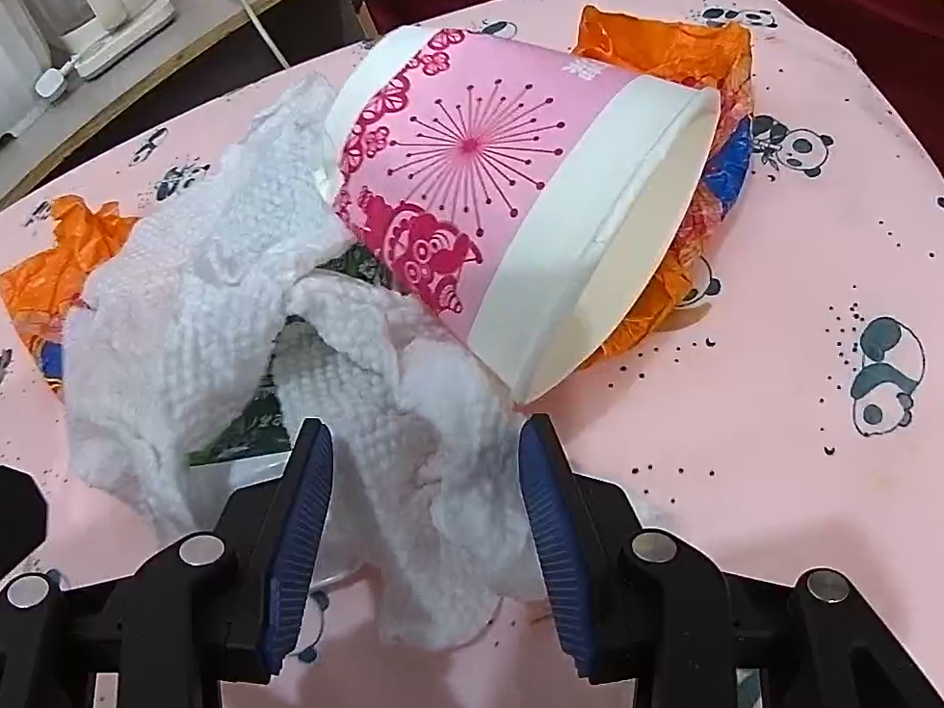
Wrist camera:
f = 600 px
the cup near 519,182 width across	88 millimeters
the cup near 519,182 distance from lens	119 millimeters
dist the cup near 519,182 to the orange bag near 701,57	109 millimeters
